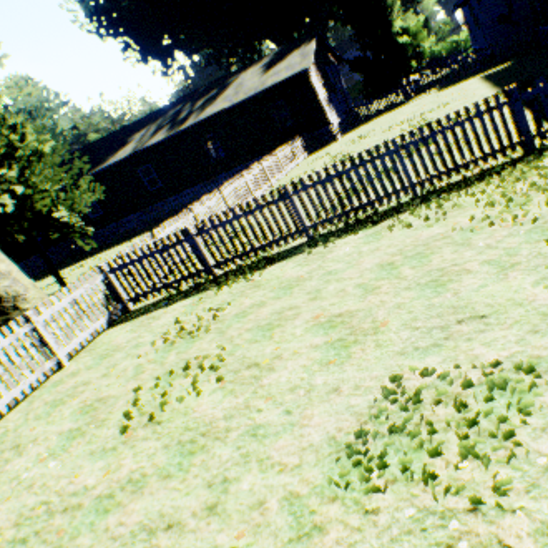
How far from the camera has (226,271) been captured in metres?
12.5

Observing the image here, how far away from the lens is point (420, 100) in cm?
3292

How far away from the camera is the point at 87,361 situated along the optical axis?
1124 centimetres

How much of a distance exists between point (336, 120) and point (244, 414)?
99.8 feet

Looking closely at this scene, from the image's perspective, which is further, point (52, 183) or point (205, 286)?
point (52, 183)

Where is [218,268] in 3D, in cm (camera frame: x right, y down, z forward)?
(-118, -13, 1277)

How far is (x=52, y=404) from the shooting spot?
9650 mm

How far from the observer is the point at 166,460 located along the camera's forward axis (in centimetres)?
572

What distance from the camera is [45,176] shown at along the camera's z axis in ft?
50.0

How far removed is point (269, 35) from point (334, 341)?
44.6 meters

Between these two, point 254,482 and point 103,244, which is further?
point 103,244

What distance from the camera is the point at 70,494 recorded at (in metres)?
6.16

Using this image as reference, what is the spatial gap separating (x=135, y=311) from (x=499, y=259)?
958cm

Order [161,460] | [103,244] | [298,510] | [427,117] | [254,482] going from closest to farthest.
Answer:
[298,510]
[254,482]
[161,460]
[427,117]
[103,244]

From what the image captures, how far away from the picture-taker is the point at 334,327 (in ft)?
21.8

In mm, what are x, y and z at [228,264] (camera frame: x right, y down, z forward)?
(-950, -211, 12664)

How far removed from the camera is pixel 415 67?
121 feet

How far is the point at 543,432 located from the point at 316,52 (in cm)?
3576

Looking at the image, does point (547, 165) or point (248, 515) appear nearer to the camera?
point (248, 515)

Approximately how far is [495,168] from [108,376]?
794 centimetres

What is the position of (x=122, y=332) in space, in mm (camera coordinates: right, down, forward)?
(-3085, 1250, 12077)

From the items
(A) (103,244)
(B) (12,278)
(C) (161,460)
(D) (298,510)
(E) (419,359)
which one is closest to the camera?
(D) (298,510)

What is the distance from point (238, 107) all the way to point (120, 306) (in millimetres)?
22775
